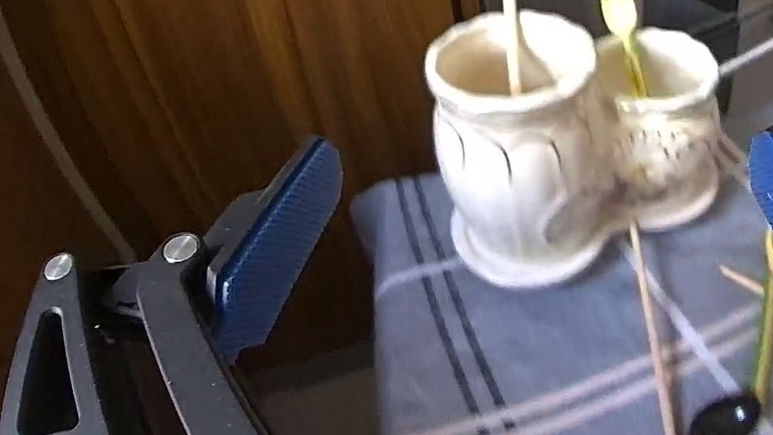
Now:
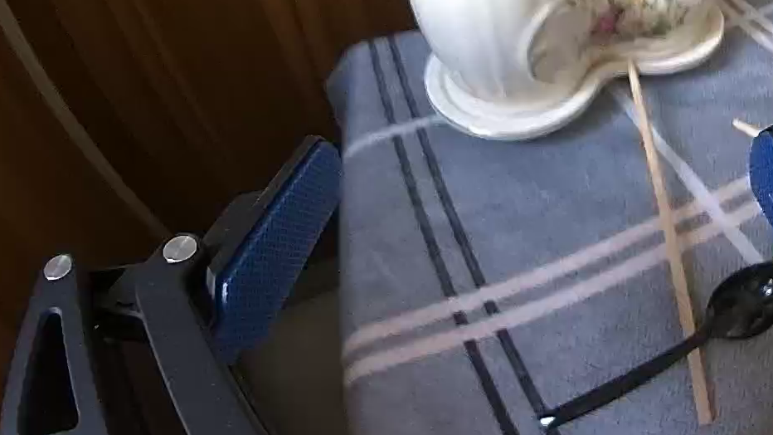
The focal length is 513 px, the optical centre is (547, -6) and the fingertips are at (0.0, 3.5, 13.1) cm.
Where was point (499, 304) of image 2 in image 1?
[516, 421]
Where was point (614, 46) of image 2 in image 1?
[618, 209]
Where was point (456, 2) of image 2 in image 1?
[486, 194]
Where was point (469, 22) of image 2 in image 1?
[497, 208]
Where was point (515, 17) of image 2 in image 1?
[535, 205]
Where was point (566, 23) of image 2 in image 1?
[578, 205]
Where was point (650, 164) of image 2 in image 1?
[645, 309]
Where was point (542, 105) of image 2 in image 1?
[554, 258]
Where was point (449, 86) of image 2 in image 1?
[473, 239]
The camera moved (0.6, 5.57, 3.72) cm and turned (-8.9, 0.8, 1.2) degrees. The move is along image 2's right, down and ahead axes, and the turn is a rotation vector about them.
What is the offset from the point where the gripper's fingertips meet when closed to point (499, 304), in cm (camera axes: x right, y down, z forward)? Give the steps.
Match in image 1: (516, 421)
Lens distortion: noticeable, but triangulation still works here
With the camera's turn undone = (516, 421) rotated by (8.9, -0.8, -1.2) degrees = (520, 301)
Disparity in x = 520 - 499 = 21 px
Pixels from centre = 520 - 547 = -27 px
Depth = (focal length * move right - pixels from centre * move ahead) / disparity = (513 * 0.6 - (-27) * 3.72) / 21 = (307.8 - (-100.44)) / 21 = 408.24 / 21 = 19.4 cm
Right of the camera ~ -2.1 cm
Down from the camera ~ 13.6 cm
From the fingertips = (right, down, depth) - fingertips = (-2.1, 13.6, 19.4) - (0.0, 3.5, 13.1) = (-2.1, 10.1, 6.3) cm
Would closing now pinch that exact spot? no
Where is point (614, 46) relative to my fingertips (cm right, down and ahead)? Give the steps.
Match in image 1: (618, 209)
Lens distortion: too large to triangulate
Estimated depth ~ 27.0 cm
Right of the camera = (x - centre x) * depth / focal length = (614 - 547) * 27.0 / 513 = 3.5 cm
Down from the camera = (y - centre y) * depth / focal length = (46 - (-6)) * 27.0 / 513 = 2.7 cm
From the fingertips = (right, down, depth) - fingertips = (3.5, 2.7, 27.0) - (0.0, 3.5, 13.1) = (3.5, -0.8, 13.9) cm
Would closing now pinch that exact spot? no
